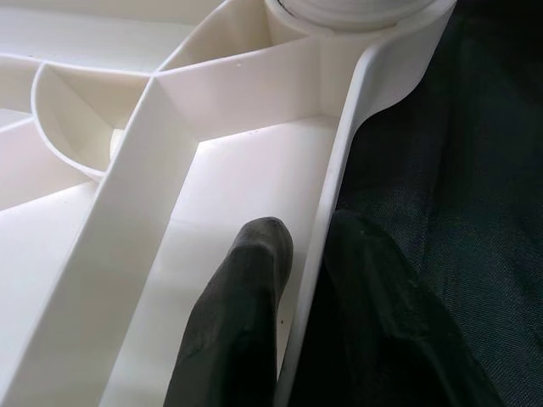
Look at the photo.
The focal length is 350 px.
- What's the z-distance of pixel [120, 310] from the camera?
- Roughly 11.2 cm.
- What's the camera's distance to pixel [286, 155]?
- The camera is 13.0 cm from pixel [286, 155].
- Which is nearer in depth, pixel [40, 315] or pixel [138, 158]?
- Pixel [40, 315].
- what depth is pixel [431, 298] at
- Looks like 6.3 cm.
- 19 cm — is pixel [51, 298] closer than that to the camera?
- yep
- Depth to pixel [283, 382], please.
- Roughly 6.6 cm from the viewpoint.
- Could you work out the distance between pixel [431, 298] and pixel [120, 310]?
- It comes to 9.4 cm.
